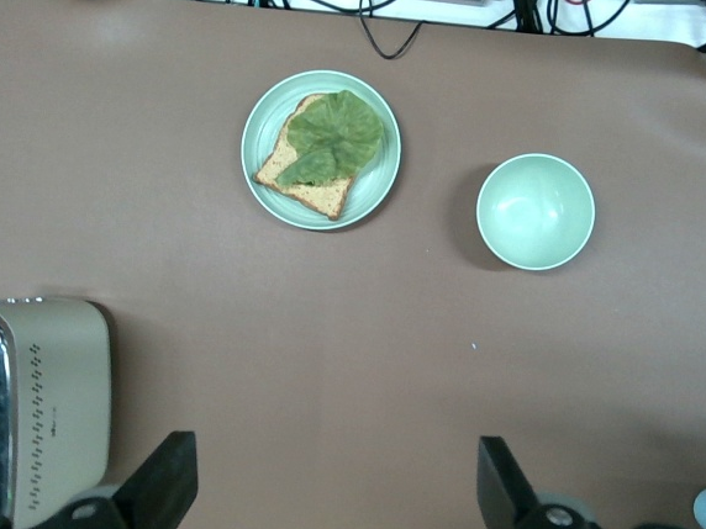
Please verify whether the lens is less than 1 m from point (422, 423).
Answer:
yes
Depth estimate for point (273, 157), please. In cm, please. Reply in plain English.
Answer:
Measured from the camera, point (273, 157) is 60.1 cm away.
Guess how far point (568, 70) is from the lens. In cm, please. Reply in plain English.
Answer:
Measured from the camera, point (568, 70) is 60.1 cm away.
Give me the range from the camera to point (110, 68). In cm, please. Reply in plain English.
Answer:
The estimated depth of point (110, 68) from the camera is 64.8 cm.
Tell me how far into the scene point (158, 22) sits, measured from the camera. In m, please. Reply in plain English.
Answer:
The estimated depth of point (158, 22) from the camera is 0.646 m.
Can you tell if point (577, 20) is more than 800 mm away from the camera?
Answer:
no
